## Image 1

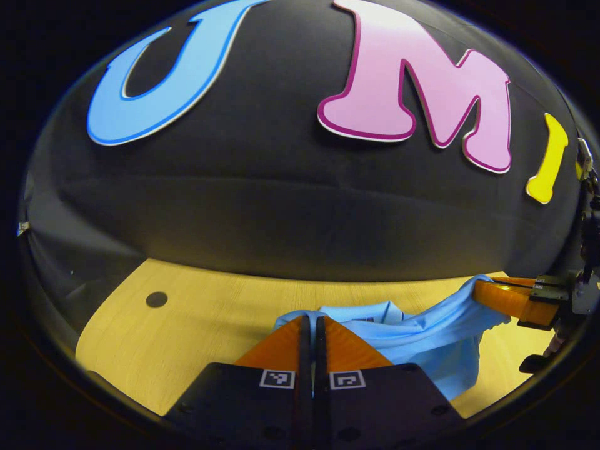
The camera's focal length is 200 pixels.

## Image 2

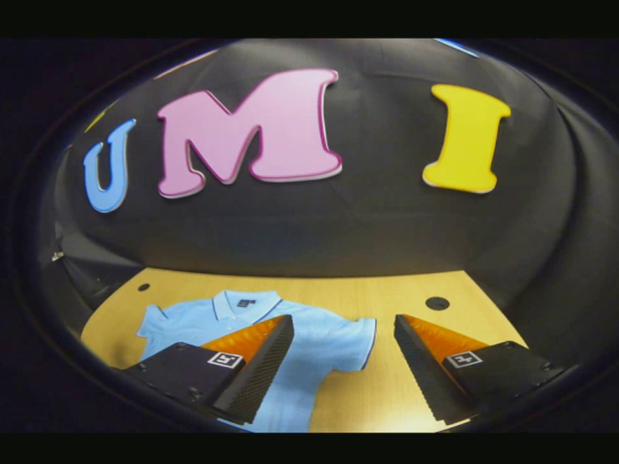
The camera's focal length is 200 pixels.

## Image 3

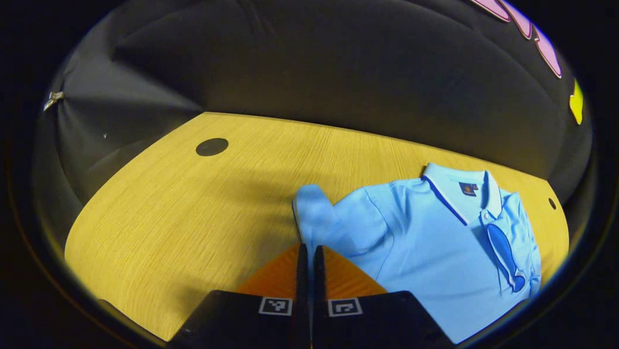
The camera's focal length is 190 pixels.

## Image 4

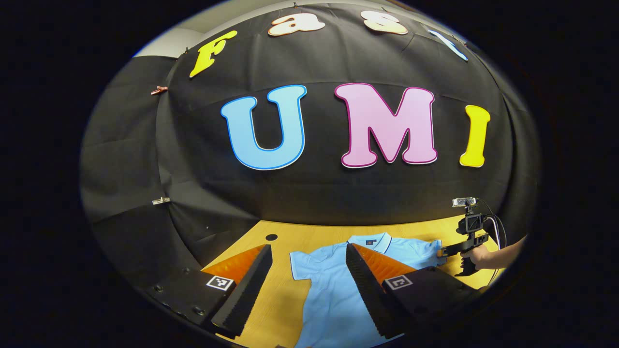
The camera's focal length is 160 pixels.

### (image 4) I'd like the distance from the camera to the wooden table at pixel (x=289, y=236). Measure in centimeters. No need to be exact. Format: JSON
{"estimate_cm": 61}

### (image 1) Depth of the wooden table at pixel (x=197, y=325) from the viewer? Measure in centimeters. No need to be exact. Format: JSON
{"estimate_cm": 27}

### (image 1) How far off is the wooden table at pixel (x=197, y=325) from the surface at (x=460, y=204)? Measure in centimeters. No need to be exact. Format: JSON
{"estimate_cm": 50}

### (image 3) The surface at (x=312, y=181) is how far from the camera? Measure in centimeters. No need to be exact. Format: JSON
{"estimate_cm": 21}

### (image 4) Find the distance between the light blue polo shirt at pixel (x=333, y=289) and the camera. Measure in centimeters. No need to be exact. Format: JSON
{"estimate_cm": 31}

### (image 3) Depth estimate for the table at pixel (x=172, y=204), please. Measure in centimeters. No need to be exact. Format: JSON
{"estimate_cm": 16}

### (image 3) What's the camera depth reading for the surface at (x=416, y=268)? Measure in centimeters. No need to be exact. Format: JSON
{"estimate_cm": 13}

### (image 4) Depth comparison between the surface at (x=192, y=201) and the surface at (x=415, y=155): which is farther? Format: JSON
{"estimate": "surface at (x=192, y=201)"}

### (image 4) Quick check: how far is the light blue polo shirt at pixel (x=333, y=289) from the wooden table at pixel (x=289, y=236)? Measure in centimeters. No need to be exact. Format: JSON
{"estimate_cm": 34}

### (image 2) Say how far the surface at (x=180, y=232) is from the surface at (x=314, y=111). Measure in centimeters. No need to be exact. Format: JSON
{"estimate_cm": 46}

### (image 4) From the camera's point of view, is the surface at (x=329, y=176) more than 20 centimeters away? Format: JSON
{"estimate": true}

